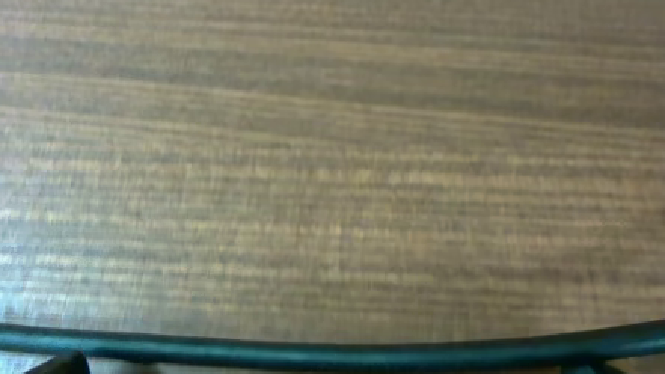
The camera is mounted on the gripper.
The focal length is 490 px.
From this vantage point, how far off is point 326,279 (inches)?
4

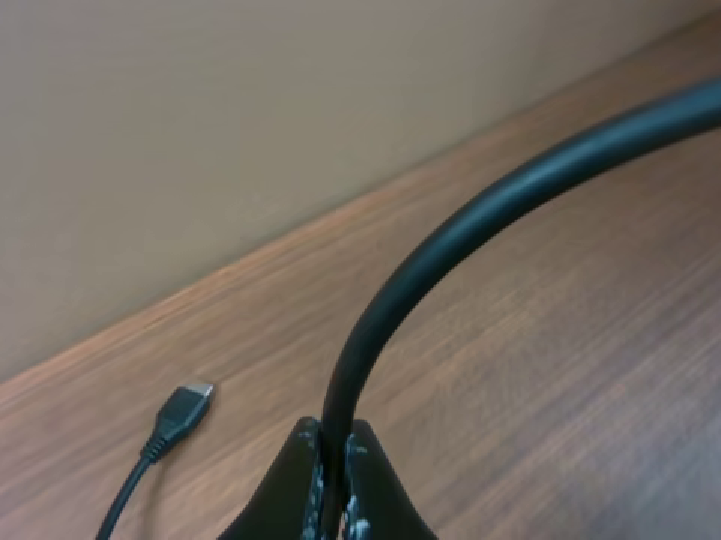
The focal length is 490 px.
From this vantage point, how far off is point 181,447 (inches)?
10

